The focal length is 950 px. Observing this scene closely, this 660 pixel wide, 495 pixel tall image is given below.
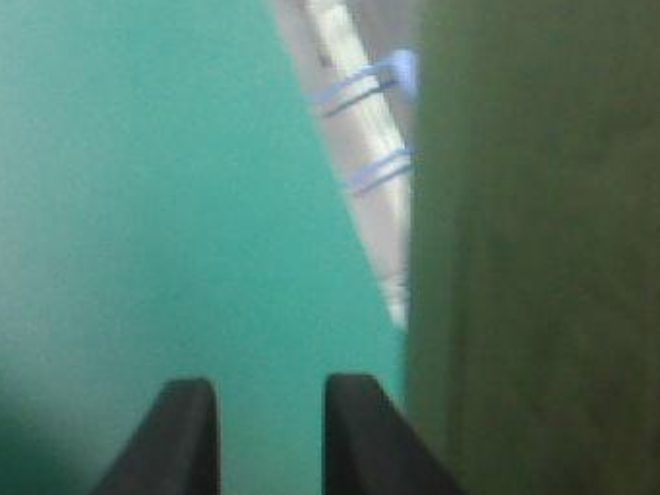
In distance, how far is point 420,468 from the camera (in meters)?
0.09

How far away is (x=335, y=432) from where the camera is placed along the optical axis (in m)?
0.10

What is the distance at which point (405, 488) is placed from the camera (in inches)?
3.54

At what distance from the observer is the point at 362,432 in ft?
0.33

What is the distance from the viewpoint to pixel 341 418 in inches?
4.09

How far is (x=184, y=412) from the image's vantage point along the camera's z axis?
10.5 cm
